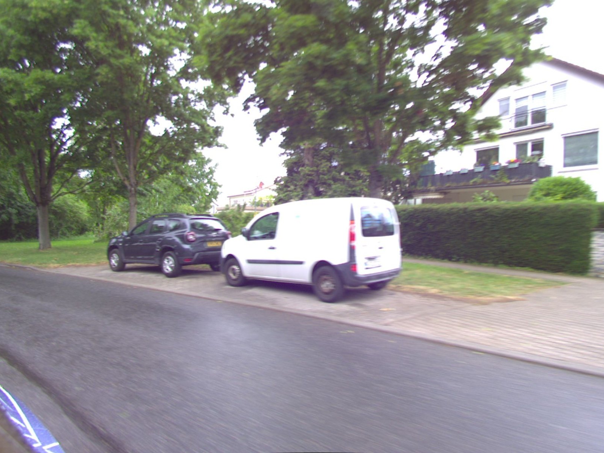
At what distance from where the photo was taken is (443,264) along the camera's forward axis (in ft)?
37.0

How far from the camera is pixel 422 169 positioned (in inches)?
385

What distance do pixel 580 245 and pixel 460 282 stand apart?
176 inches

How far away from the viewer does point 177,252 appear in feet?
31.9

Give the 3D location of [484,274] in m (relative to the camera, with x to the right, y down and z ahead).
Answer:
(4.67, 1.19, 9.42)

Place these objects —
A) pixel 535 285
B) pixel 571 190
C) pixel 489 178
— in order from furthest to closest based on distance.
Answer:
pixel 489 178, pixel 571 190, pixel 535 285

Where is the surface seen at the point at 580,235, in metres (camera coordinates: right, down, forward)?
(7.30, 0.23, 9.54)

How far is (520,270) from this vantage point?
402 inches

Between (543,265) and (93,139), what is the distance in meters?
20.3

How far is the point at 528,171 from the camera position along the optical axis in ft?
61.1

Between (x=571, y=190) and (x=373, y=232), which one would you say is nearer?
(x=373, y=232)

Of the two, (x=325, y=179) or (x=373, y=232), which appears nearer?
(x=373, y=232)

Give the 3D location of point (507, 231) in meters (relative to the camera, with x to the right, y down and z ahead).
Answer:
(6.28, 0.14, 11.22)

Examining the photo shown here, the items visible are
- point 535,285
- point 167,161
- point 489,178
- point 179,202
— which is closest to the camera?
point 535,285

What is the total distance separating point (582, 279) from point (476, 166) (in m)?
13.9

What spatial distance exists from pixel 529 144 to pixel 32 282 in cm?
2299

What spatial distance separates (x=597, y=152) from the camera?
1771cm

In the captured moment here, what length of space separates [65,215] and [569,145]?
37.8 m

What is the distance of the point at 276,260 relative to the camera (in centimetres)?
728

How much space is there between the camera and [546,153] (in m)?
19.4

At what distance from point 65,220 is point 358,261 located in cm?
3694

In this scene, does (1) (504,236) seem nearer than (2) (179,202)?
Yes

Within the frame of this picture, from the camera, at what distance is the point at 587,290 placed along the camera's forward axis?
6.92m
